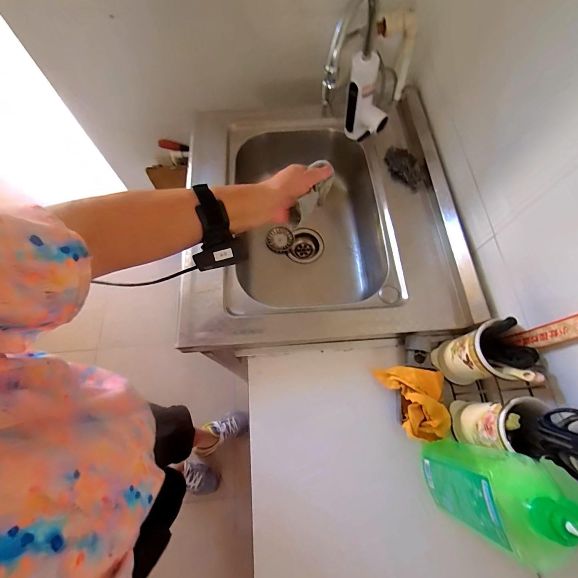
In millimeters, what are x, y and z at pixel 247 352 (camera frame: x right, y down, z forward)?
(-80, 121, 582)

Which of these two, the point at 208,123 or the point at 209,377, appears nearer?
the point at 208,123

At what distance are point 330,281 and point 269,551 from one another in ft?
2.50

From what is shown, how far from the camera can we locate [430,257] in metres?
0.64

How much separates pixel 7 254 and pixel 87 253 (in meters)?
0.06

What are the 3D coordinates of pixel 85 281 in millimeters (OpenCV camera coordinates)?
(-191, -7, 286)

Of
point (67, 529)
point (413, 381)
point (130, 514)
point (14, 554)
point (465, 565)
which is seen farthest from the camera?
point (465, 565)

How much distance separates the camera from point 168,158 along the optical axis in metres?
1.02

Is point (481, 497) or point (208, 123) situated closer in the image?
point (481, 497)

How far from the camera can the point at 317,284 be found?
787 millimetres

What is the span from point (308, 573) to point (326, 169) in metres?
0.96

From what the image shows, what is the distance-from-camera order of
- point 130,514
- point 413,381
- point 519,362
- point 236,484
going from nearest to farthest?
point 130,514 → point 519,362 → point 413,381 → point 236,484

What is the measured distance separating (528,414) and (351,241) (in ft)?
1.65

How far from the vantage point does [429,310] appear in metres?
0.57

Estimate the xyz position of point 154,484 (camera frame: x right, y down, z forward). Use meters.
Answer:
(-0.140, 0.204, 0.319)

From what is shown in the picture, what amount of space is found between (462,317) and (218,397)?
90.9 cm

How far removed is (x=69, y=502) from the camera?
22.5cm

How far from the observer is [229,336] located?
21.38 inches

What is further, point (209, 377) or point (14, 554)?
point (209, 377)

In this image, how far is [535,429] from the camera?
0.40 m

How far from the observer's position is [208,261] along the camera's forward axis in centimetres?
40.3

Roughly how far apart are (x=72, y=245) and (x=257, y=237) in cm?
53.6

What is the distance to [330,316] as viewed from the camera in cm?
56.2
